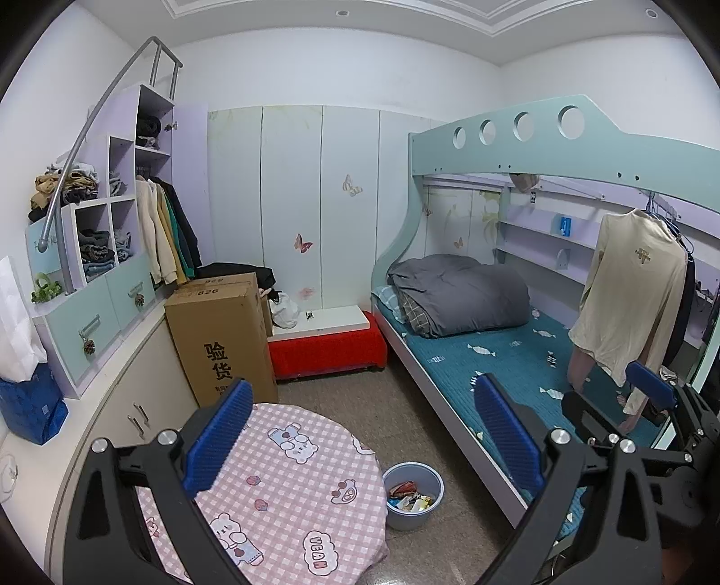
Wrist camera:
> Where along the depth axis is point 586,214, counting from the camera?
1.30 m
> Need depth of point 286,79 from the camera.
1.36 m
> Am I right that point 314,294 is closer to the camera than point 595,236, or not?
no
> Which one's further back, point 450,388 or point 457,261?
point 457,261
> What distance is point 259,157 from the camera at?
1.53 m
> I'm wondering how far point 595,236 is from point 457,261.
1.06 m
